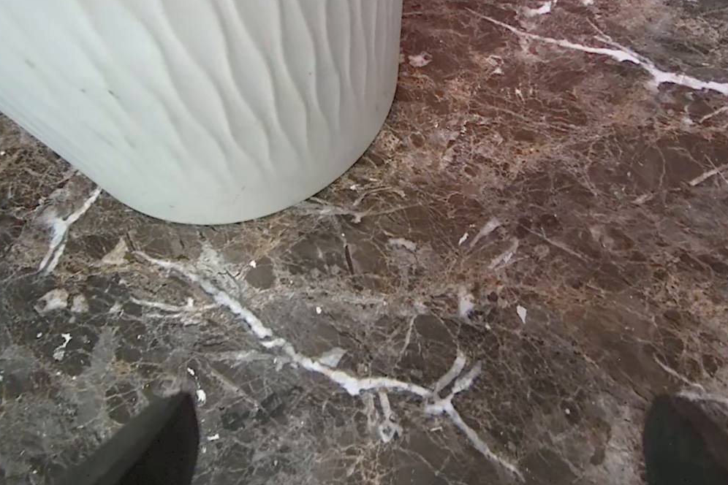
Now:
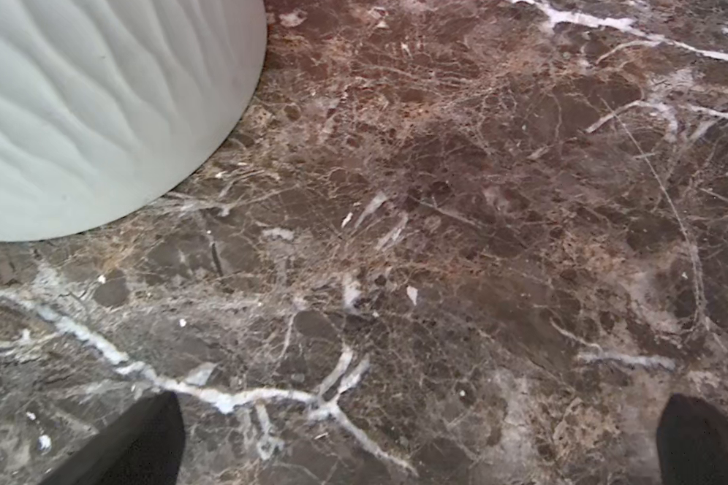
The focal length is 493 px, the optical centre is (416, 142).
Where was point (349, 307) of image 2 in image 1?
[463, 317]
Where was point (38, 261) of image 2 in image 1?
[202, 242]
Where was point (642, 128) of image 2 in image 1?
out of view
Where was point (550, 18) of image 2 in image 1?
[655, 78]
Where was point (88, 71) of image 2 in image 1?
[297, 82]
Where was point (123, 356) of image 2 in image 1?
[267, 331]
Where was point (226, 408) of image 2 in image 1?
[353, 390]
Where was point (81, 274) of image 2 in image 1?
[236, 257]
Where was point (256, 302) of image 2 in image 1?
[381, 301]
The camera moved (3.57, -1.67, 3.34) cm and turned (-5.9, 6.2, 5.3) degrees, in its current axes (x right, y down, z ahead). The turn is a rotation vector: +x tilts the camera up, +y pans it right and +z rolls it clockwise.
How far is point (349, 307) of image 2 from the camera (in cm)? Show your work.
Same point in image 1: (463, 317)
Lens distortion: small, but non-square pixels can throw off triangulation
Estimated depth ≈ 23.9 cm
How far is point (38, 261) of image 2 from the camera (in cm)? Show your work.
Same point in image 1: (202, 242)
Lens distortion: small, but non-square pixels can throw off triangulation
Estimated depth ≈ 24.0 cm
